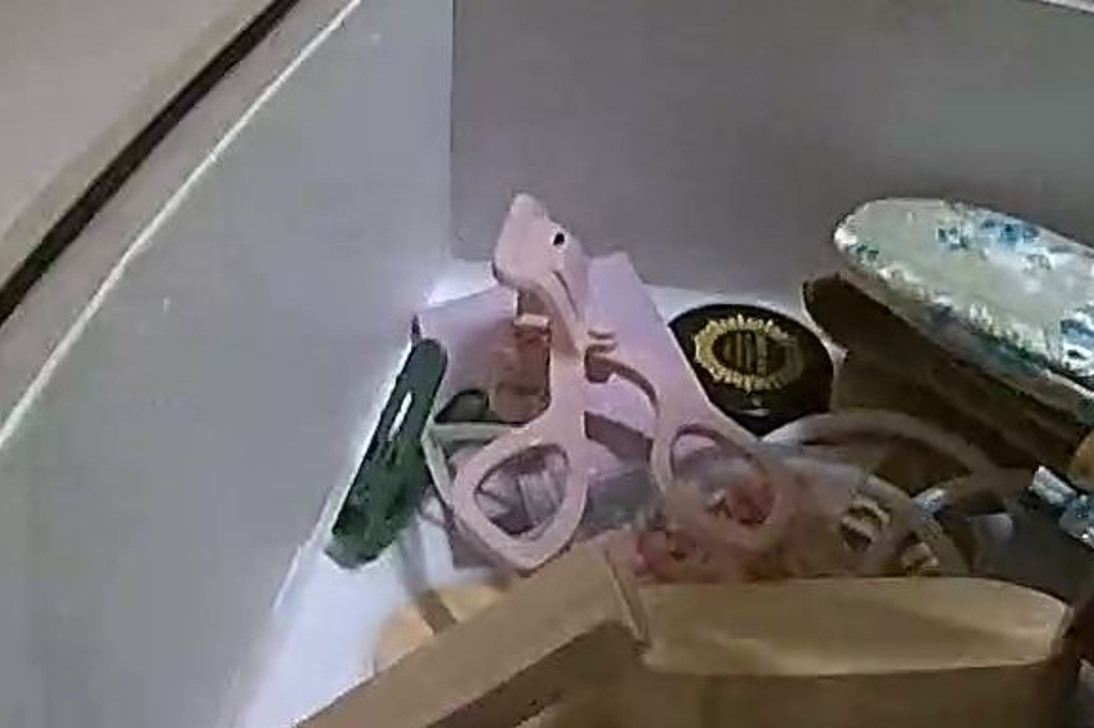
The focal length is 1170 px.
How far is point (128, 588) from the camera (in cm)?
16.2
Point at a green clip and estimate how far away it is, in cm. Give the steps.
Location: (385, 491)
Endpoints: (352, 567), (444, 354)
Apparent size = √((444 - 352)² + (567 - 354)²) = 232 px
Actual size ≈ 5.1 cm
Depth = focal length · actual size / apparent size = 1170 · 5.1 / 232 = 25.7 cm
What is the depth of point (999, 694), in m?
0.176
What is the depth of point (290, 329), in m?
0.217
